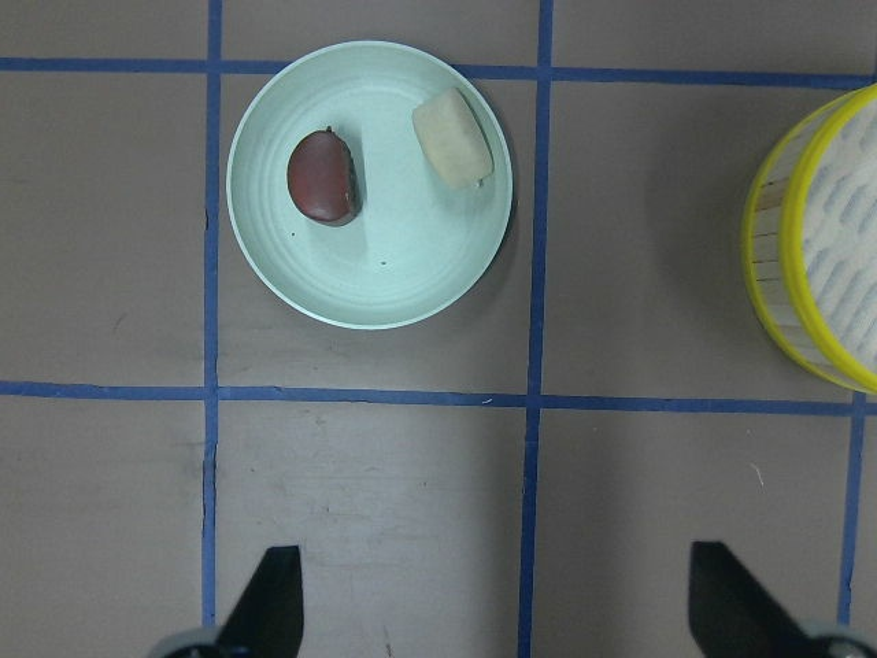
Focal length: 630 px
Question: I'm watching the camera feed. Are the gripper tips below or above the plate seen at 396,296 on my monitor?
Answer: The gripper tips appear below the plate seen at 396,296 in the image.

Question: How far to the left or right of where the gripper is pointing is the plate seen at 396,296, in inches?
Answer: Probably 1.8 inches left.

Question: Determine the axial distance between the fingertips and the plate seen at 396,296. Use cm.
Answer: Approx. 31.3 centimeters.

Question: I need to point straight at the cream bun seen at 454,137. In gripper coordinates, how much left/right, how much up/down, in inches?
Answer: It's 0.2 inches left and 6.2 inches up.

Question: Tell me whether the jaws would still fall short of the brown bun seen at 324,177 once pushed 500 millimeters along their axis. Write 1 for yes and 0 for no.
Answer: 0

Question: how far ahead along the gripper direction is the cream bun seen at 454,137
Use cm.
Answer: It's 28.3 centimeters.

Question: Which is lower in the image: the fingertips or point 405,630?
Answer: Point 405,630 is lower in the image.

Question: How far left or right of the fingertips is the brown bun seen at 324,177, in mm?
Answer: Around 92 millimeters left.

